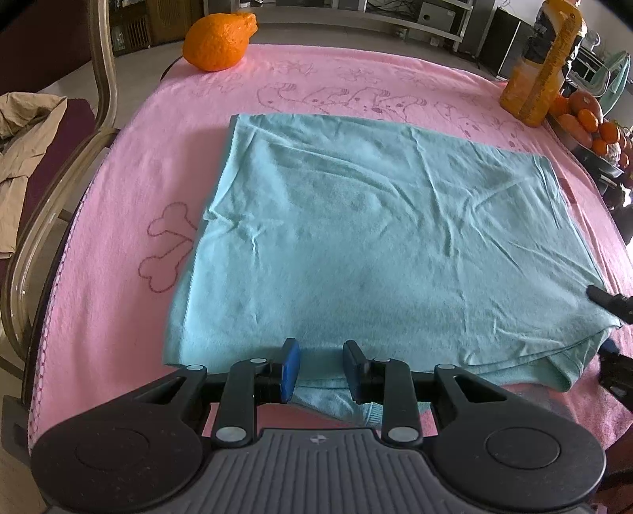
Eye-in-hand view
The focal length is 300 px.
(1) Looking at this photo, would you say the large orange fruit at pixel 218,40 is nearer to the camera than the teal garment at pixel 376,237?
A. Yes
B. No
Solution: B
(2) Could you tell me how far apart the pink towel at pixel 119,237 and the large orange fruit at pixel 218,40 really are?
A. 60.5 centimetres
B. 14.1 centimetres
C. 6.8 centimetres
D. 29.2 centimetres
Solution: D
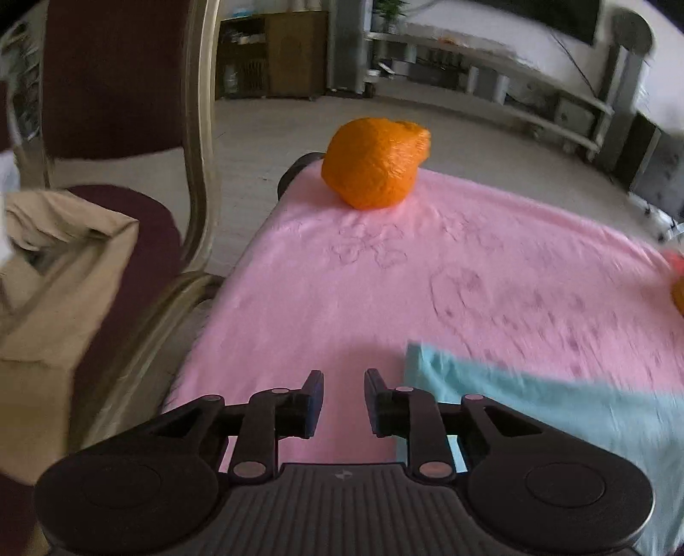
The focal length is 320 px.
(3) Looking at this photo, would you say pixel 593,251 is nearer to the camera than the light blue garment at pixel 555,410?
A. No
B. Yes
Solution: A
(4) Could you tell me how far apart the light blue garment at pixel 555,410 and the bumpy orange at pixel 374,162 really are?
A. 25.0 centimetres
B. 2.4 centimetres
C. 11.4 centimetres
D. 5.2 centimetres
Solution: A
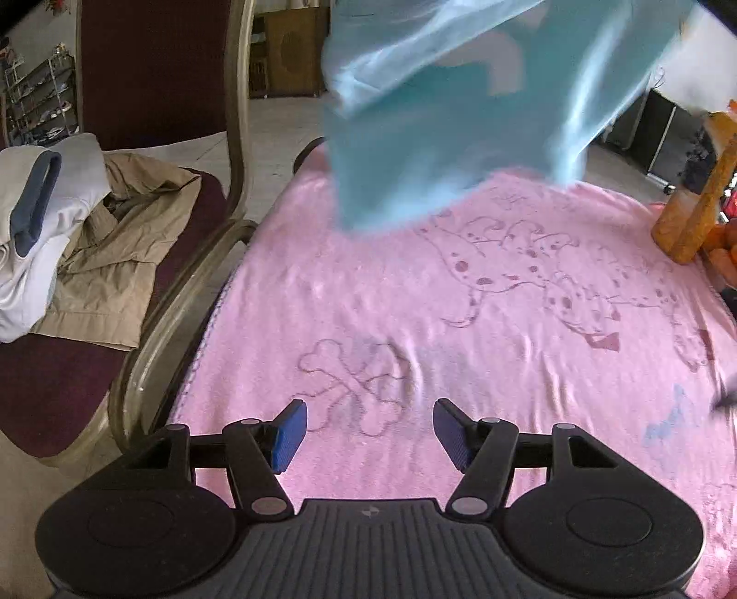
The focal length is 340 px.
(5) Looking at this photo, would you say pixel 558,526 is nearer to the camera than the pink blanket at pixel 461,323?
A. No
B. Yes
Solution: B
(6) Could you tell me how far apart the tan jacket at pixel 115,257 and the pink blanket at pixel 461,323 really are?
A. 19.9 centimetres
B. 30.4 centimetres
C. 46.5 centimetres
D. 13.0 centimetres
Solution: B
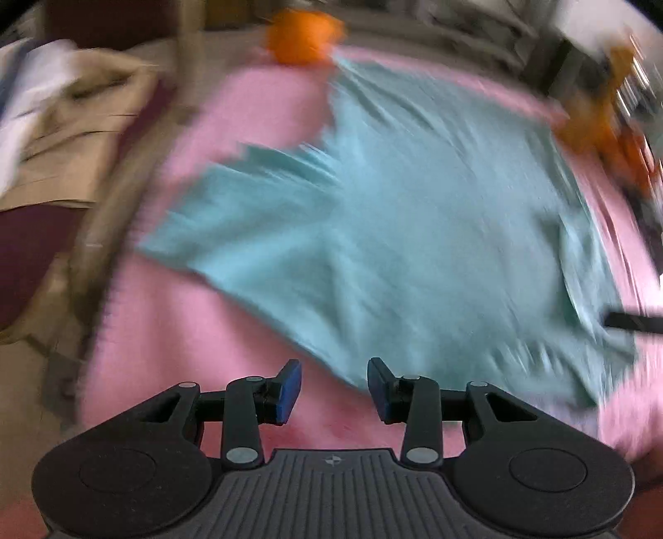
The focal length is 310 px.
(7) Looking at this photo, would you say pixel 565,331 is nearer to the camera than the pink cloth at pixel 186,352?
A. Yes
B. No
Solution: B
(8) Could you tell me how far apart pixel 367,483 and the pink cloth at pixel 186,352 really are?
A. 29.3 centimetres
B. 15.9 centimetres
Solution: B
